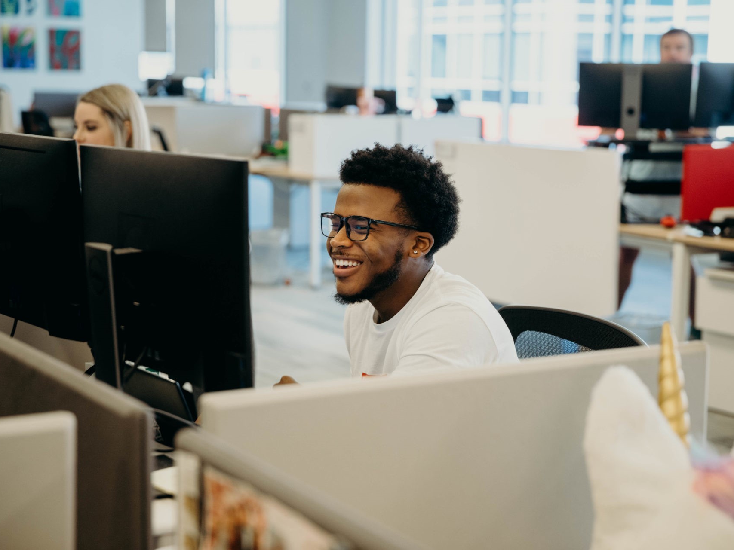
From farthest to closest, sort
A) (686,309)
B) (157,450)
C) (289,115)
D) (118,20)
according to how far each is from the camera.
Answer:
(118,20)
(289,115)
(686,309)
(157,450)

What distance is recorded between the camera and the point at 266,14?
10820mm

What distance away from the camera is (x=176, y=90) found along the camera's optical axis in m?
8.71

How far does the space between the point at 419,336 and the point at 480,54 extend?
7.18 metres

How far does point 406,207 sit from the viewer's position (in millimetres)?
1546

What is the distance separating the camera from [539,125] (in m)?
7.85

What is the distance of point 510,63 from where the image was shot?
305 inches

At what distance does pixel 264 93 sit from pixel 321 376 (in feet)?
26.2

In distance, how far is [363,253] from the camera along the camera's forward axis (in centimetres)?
152

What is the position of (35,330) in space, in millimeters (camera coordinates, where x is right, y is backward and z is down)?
(-643, -1774, 108)

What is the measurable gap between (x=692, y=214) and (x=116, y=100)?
2.30m

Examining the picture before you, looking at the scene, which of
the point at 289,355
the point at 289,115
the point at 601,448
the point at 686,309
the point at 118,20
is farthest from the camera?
the point at 118,20

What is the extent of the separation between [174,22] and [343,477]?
471 inches

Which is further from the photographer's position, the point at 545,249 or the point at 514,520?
the point at 545,249

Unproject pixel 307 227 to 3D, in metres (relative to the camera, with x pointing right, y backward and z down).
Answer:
(-0.46, -6.97, -0.37)

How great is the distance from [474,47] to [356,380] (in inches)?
310

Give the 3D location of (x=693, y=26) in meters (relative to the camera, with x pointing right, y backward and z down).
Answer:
(2.37, -6.59, -1.80)

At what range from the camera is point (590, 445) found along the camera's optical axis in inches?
27.5

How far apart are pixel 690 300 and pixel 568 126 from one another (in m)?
3.86

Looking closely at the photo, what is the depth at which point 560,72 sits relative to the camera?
24.5 ft

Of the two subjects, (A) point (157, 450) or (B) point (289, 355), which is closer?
(A) point (157, 450)

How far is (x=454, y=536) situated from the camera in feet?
2.54

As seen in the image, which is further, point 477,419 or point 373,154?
point 373,154
